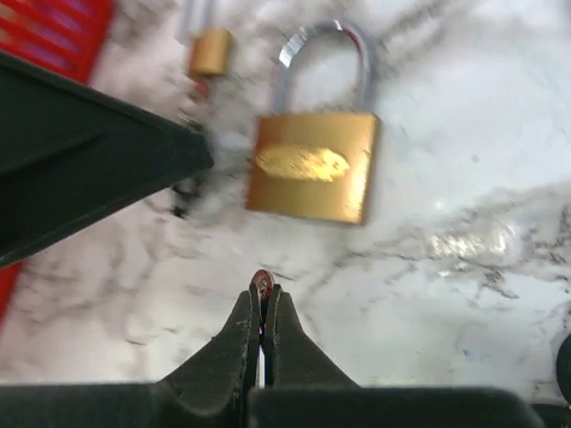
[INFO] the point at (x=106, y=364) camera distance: 12.9 inches
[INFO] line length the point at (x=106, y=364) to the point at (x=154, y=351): 2.1 inches
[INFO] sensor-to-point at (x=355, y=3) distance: 9.7 inches
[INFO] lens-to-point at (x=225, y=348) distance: 3.9 inches
